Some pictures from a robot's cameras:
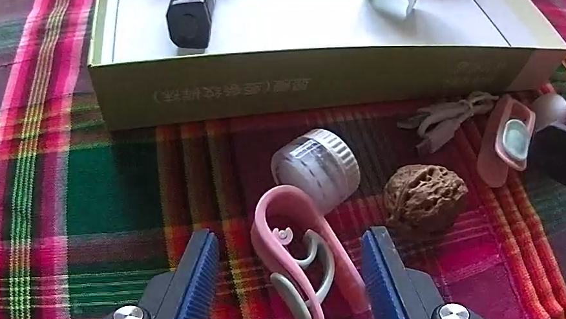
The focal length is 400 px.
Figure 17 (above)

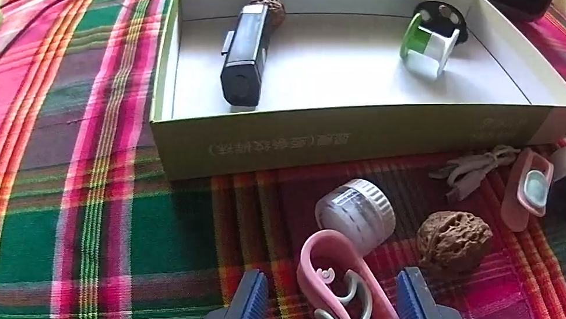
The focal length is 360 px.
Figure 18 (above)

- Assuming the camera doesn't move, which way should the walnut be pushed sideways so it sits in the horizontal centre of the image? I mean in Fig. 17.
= left
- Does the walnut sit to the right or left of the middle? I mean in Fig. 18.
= right
